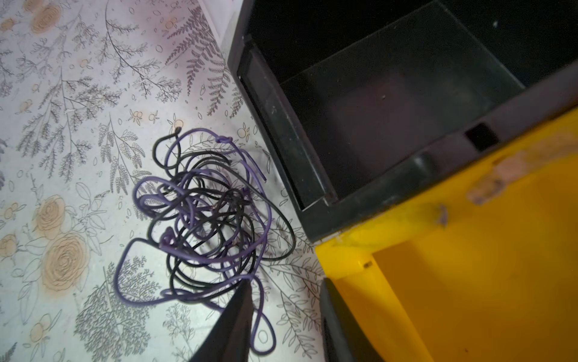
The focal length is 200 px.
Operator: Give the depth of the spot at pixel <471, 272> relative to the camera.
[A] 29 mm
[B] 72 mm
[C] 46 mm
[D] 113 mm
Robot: D
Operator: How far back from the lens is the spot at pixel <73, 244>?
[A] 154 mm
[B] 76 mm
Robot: A
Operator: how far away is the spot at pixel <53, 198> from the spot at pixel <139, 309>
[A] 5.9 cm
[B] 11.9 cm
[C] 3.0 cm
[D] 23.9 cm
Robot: B
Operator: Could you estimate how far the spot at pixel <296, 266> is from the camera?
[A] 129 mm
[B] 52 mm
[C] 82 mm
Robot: A
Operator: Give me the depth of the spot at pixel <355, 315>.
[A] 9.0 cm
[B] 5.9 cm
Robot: A
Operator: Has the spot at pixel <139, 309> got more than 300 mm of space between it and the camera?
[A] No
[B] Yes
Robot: A
